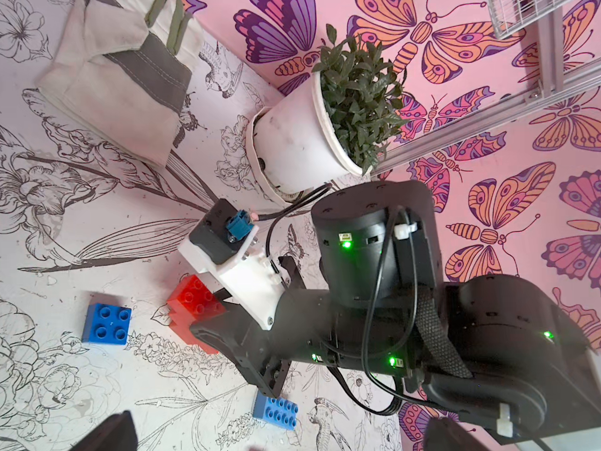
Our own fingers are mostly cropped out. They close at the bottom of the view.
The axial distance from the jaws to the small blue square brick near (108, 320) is 16 centimeters.
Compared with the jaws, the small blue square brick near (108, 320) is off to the left.
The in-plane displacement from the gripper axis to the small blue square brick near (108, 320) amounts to 15 centimeters to the left and 8 centimeters down.
